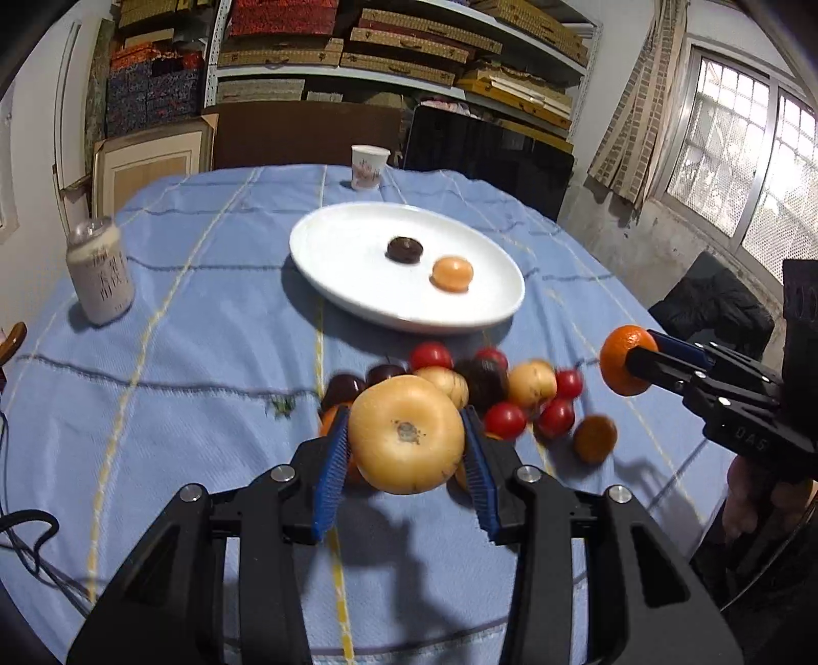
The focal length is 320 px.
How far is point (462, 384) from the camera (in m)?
0.198
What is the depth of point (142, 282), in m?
0.246
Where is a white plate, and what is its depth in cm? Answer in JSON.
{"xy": [339, 243], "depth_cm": 34.9}
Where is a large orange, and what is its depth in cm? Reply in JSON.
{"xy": [623, 338], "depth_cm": 16.1}
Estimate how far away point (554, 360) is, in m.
0.287
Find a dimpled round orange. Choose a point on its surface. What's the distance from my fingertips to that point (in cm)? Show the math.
Where the fingertips would meet: pixel (403, 419), depth ~ 13.1 cm
Dimpled round orange: pixel (453, 273), depth ~ 31.7 cm
Forward = object depth - fingertip depth = 31.7 - 13.1 = 18.6 cm
Right of the fingertips ~ 5.1 cm
Down from the fingertips ~ -10.0 cm
Straight-line distance = sqrt(forward**2 + right**2 + down**2) = sqrt(18.6**2 + 5.1**2 + (-10.0)**2) = 21.7 cm
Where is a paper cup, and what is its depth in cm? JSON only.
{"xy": [367, 158], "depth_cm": 49.9}
